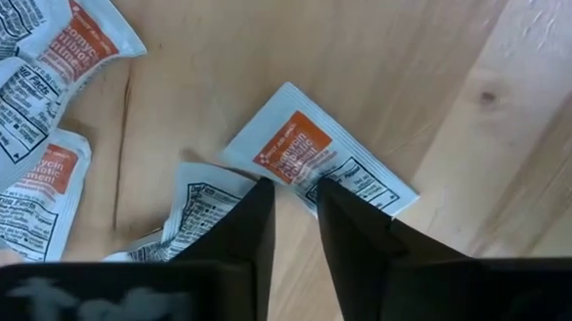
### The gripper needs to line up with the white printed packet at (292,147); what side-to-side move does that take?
It comes to 0.4 centimeters left.

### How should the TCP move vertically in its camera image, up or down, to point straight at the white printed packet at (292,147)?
Move up in the image.

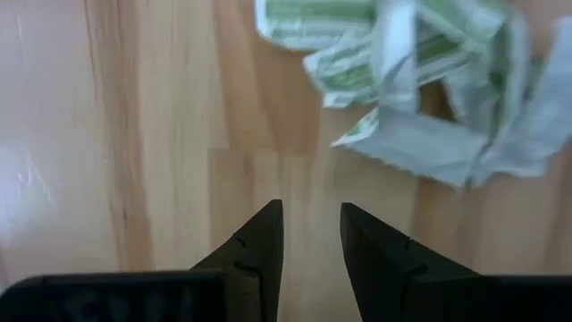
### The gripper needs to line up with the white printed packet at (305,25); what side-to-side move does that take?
It comes to 0.4 centimeters left.

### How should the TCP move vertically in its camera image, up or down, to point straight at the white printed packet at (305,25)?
Move up in the image.

